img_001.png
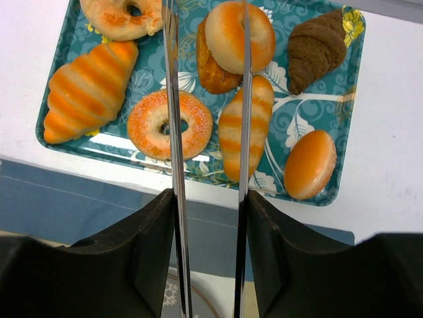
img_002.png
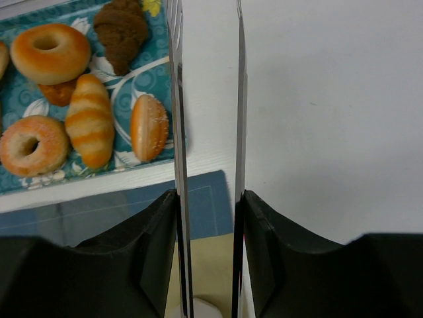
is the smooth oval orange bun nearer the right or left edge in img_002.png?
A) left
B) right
A)

